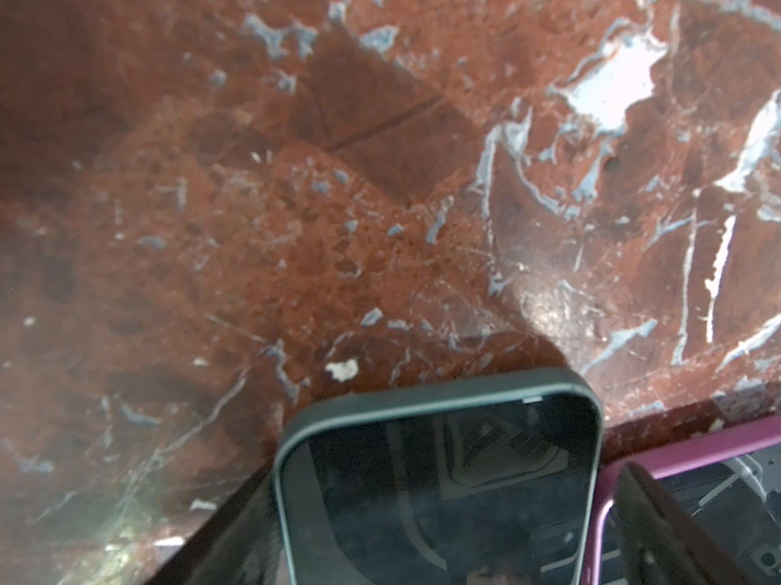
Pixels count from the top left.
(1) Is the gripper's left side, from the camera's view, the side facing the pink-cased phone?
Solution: No
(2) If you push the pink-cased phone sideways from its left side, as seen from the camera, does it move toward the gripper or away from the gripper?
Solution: Away from the gripper
